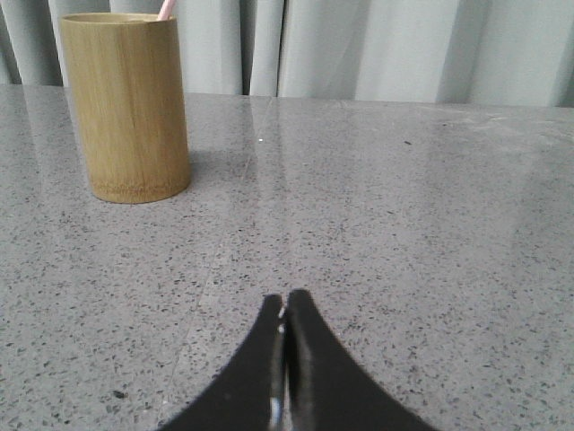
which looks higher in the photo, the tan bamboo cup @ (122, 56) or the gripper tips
the tan bamboo cup @ (122, 56)
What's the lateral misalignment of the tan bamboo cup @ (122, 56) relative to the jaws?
left 10.9 cm
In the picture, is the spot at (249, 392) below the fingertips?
yes
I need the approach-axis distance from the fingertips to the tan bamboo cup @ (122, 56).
20.3 cm
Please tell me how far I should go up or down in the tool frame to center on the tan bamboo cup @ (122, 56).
up 6.0 cm
